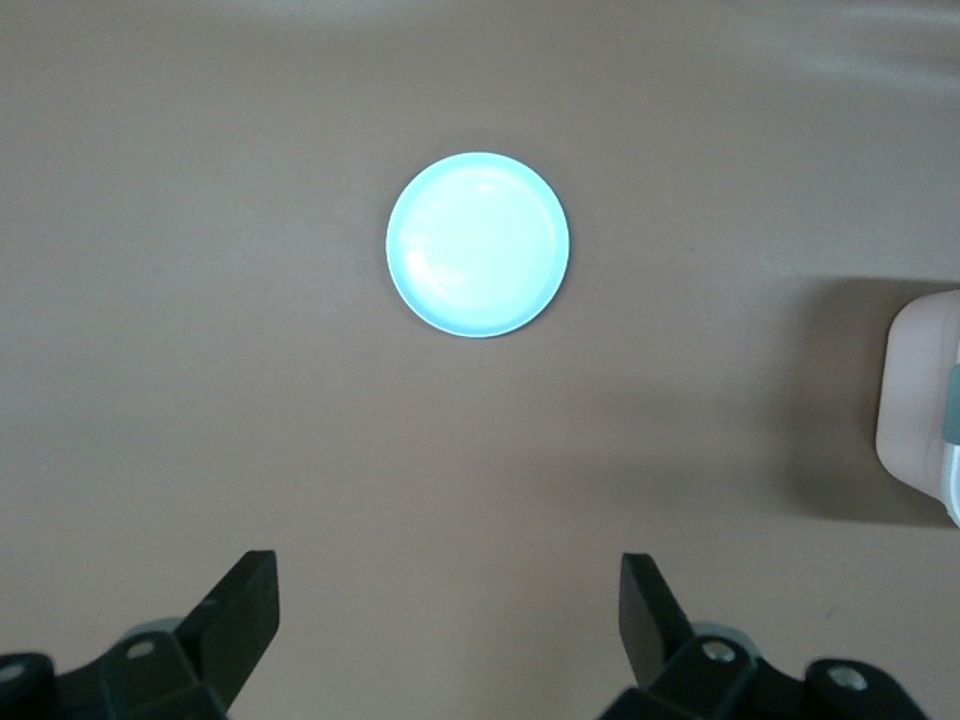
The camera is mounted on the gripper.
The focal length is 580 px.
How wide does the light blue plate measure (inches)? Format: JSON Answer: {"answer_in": 7.3}
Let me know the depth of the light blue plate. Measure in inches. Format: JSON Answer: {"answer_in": 23.4}
